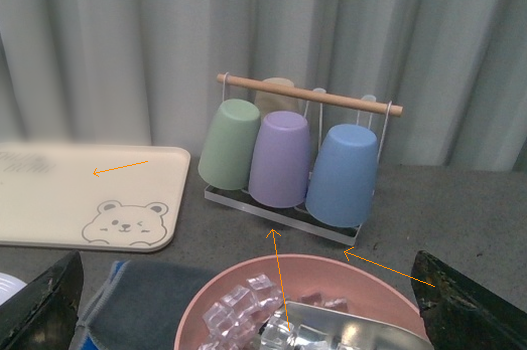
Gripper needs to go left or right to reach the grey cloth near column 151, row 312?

Left.

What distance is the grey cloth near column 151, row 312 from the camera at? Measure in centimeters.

Approximately 42.0 centimetres.

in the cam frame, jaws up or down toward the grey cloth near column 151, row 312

Down.

